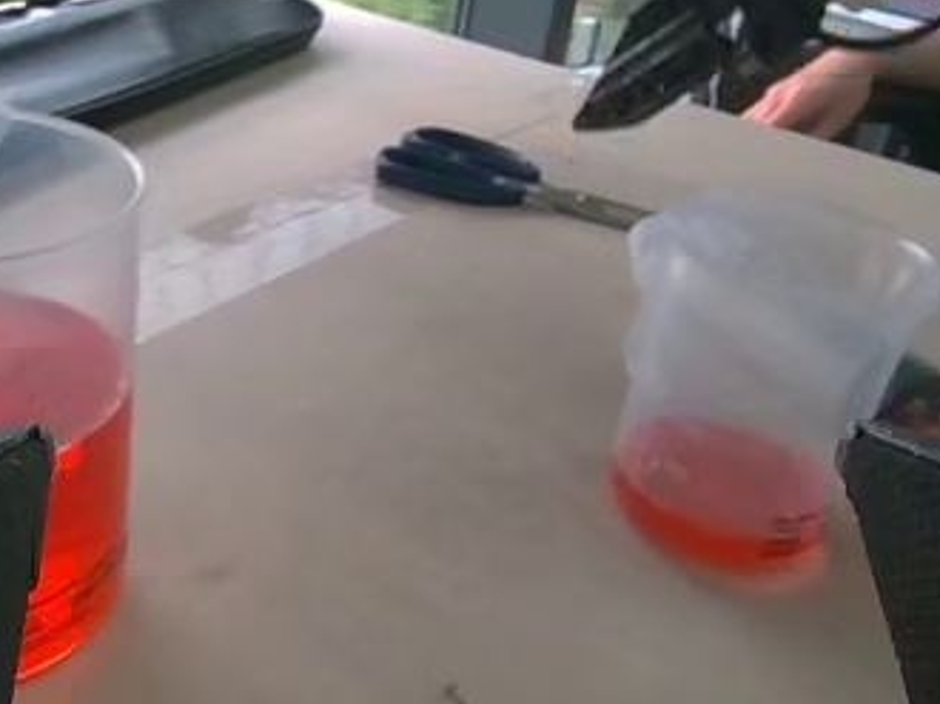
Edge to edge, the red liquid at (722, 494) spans 3.6 centimetres.
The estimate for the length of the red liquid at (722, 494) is 5.8 centimetres.
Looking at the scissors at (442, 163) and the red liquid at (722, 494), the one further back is the scissors.
